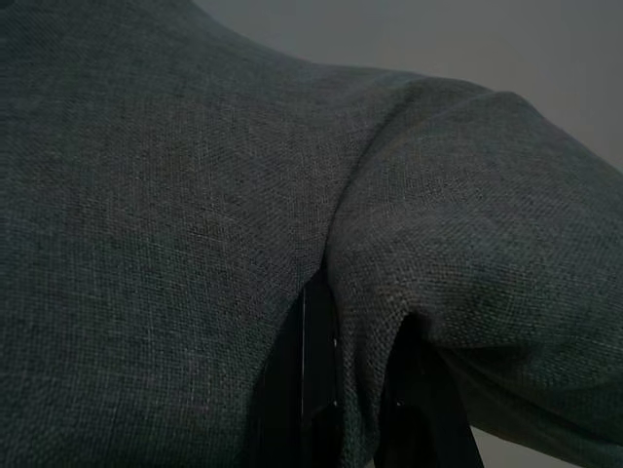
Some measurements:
Along the camera's viewing axis, point 336,309 is 3 inches out.
Seen from the camera, point 202,293 lies at a depth of 3 inches.
Between point 104,57 and point 124,434, the one closer to the camera is point 124,434.
The range from the camera to point 227,296 is 3 inches.
